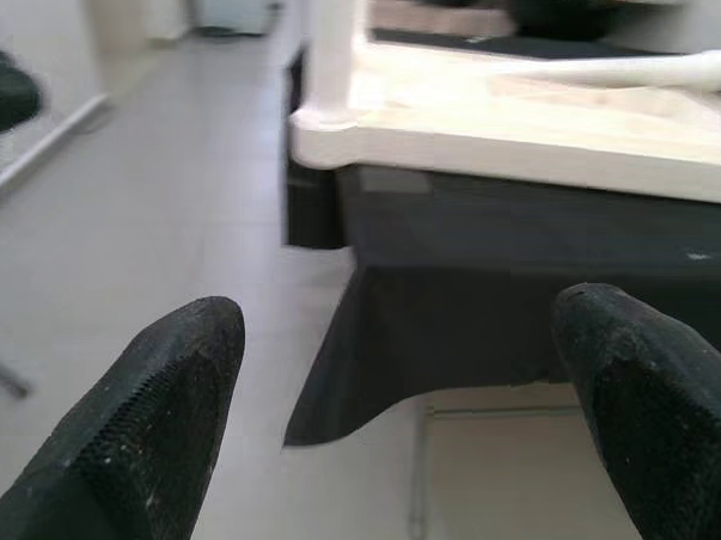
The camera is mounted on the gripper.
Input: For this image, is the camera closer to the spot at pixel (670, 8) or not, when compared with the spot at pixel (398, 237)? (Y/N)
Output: N
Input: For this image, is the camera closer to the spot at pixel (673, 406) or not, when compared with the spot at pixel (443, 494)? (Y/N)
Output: Y
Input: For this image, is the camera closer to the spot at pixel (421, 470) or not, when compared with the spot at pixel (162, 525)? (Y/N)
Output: N
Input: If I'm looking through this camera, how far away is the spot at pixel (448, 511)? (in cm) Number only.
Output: 88.7
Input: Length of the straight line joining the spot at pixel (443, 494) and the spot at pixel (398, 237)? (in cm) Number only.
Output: 69.1
